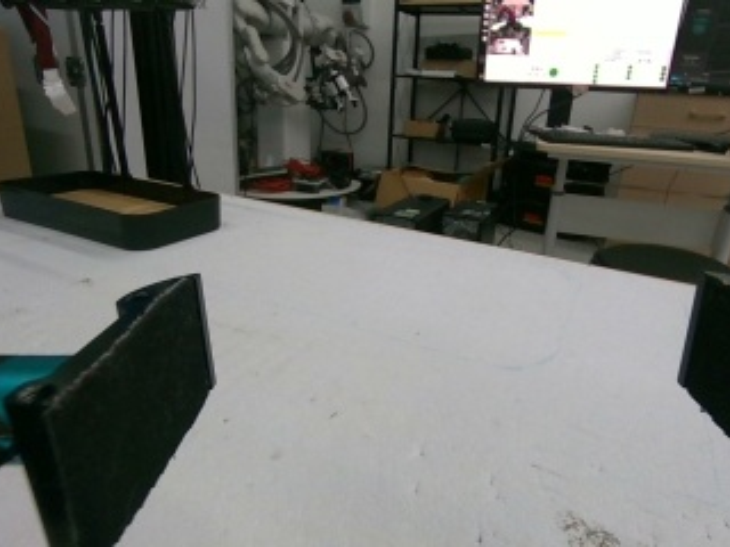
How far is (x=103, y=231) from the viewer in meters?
0.408

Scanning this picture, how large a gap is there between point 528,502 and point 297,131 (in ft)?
10.374

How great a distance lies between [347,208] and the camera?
3.037 metres

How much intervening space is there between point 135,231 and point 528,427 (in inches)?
12.86

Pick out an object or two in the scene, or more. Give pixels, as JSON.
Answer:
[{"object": "tray", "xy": [108, 210]}]

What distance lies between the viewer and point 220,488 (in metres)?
0.176

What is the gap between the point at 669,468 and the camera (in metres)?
0.188

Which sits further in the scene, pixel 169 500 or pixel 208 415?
pixel 208 415

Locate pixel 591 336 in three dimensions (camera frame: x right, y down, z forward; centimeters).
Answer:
(13.6, 3.8, 29.0)

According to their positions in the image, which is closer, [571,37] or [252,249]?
[252,249]

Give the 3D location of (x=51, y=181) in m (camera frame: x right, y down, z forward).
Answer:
(-0.319, -0.094, 0.520)

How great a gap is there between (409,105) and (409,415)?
3.446 metres

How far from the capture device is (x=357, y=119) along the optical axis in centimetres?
352.5

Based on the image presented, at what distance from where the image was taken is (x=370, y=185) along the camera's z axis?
3322mm

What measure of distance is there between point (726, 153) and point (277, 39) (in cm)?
239.8

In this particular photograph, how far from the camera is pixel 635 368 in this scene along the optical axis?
256 mm

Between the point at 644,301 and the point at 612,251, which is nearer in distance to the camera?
the point at 644,301

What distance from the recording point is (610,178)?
7.789 ft
